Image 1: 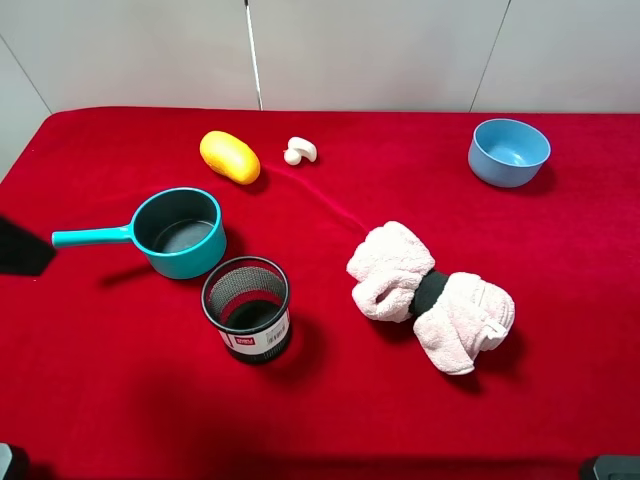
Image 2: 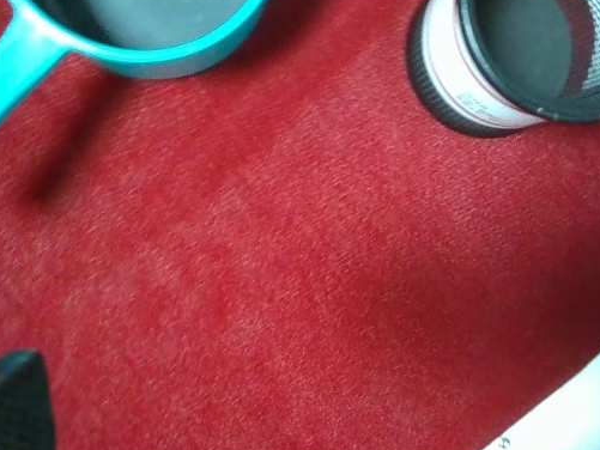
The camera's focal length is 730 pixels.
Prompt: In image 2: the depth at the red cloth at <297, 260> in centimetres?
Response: 35.0 cm.

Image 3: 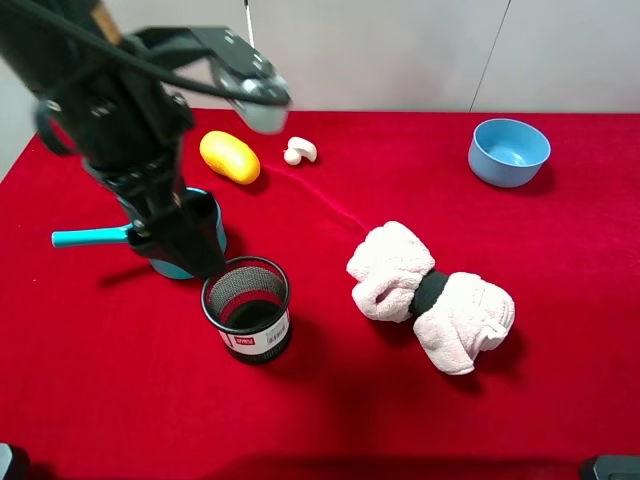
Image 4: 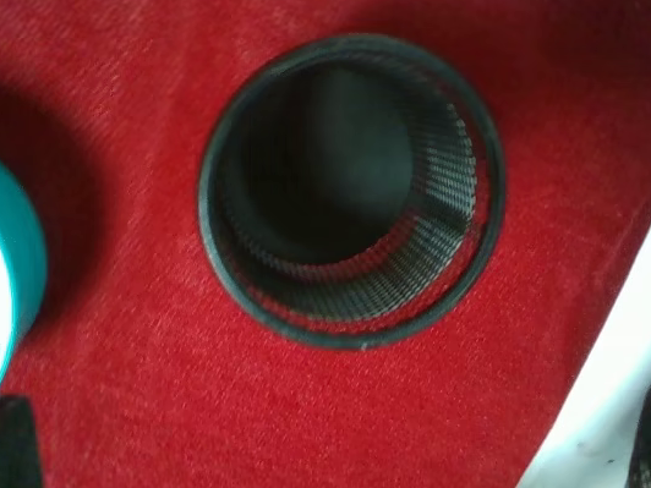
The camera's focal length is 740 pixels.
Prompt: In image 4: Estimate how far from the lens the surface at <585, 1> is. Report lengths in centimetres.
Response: 30.7 cm.

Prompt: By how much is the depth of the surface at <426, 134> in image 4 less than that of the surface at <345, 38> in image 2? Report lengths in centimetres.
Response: 7.1 cm.

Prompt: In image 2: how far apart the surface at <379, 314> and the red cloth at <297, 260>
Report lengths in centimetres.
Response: 4.8 cm.

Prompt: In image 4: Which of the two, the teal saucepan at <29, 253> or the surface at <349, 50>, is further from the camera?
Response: The teal saucepan at <29, 253>.

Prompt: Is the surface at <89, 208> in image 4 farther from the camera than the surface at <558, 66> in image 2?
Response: Nope.

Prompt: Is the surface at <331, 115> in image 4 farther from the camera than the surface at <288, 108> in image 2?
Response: Nope.

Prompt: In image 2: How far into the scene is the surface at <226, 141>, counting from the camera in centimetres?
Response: 34.5 cm.

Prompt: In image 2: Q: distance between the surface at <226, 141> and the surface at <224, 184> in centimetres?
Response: 2.0 cm.

